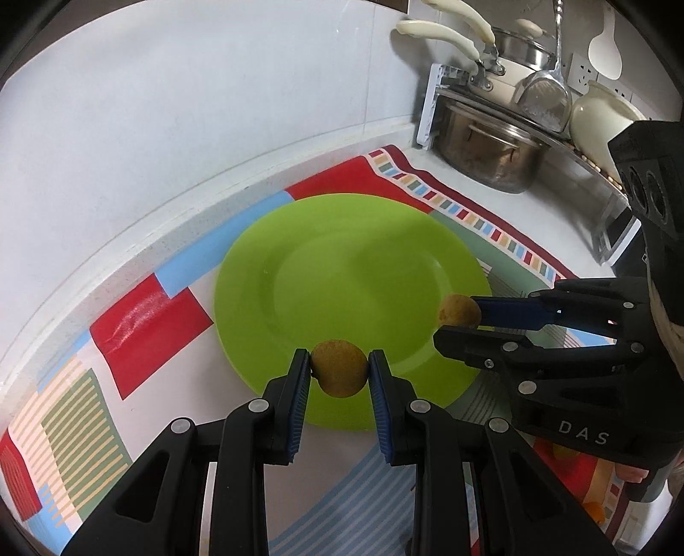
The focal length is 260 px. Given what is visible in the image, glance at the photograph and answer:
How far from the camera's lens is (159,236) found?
0.18 metres

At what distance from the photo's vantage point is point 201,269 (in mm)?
207

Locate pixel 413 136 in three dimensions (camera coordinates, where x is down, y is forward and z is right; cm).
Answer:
(-26.7, 38.9, 12.9)

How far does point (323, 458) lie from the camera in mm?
134

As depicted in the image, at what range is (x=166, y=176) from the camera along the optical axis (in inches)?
6.66

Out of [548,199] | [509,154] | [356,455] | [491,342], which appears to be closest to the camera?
[491,342]

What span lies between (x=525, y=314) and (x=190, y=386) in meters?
0.22

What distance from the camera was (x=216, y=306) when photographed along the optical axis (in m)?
0.17

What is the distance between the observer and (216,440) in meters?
0.06

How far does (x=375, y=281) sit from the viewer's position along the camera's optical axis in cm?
21.1

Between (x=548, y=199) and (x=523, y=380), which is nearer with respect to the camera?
(x=523, y=380)

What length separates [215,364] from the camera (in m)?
0.17

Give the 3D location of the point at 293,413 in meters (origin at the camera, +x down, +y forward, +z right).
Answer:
(0.039, 0.077, -0.015)

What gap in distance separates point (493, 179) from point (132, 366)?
501 millimetres

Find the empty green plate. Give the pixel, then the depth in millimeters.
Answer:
[342,264], 219 millimeters

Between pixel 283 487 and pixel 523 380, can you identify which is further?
pixel 283 487

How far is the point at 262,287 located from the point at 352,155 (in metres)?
0.22

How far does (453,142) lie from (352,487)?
17.59 inches
